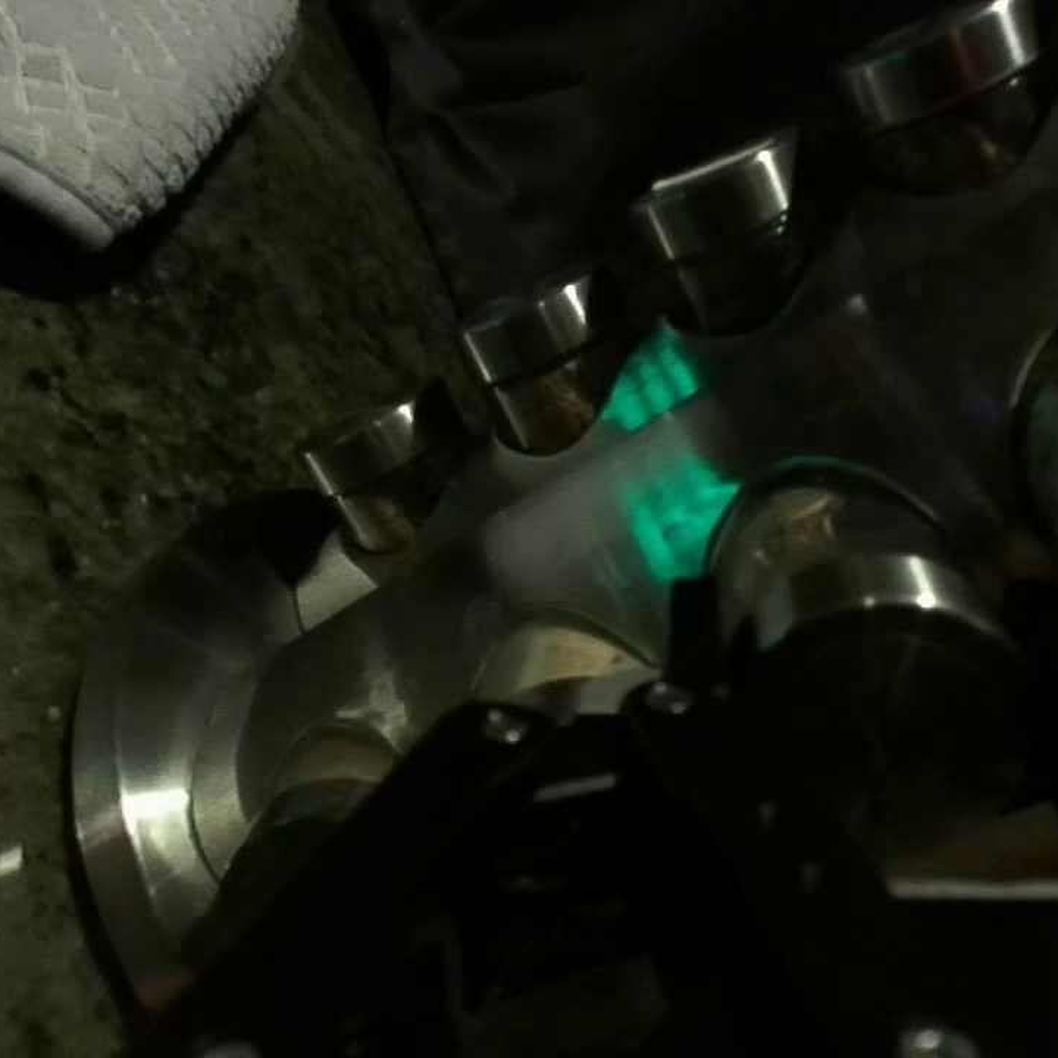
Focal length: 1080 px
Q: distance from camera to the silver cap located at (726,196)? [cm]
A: It's about 24.1 cm away.
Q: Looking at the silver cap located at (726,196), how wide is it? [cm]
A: It's about 1.7 cm across.
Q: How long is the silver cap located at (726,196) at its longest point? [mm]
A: My estimate is 37 mm.
